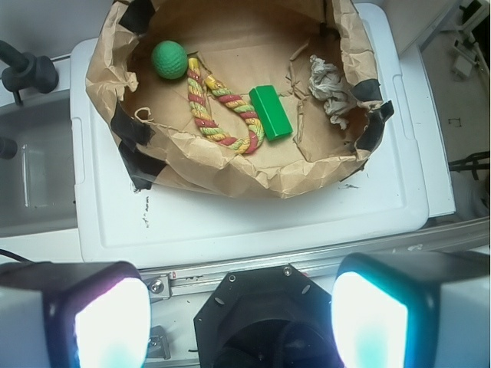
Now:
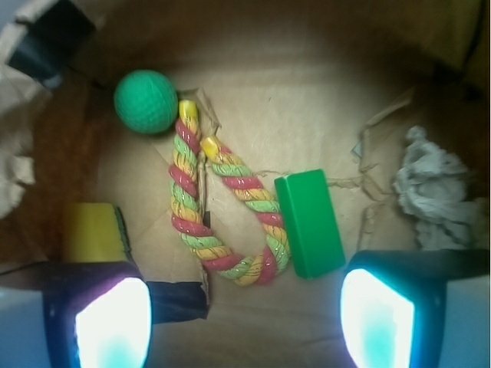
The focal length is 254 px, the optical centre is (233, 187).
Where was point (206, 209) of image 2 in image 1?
[212, 122]
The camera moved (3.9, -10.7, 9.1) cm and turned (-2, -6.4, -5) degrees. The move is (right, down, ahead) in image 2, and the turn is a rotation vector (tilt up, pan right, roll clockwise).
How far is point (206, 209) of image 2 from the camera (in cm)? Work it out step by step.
Match in image 1: (212, 122)
Lens distortion: small
Without the rotation = (212, 122) rotated by (2, 6.4, 5) degrees = (247, 112)
Parallax in y = 112 - 209 = -97 px
Pixels from centre = 112 - 187 = -75 px
Depth = (focal length * move down - pixels from centre * move ahead) / parallax = (254 * (-10.7) - (-75) * 9.1) / (-97) = (-2717.8 - (-682.5)) / (-97) = -2035.3 / (-97) = 21.0 cm
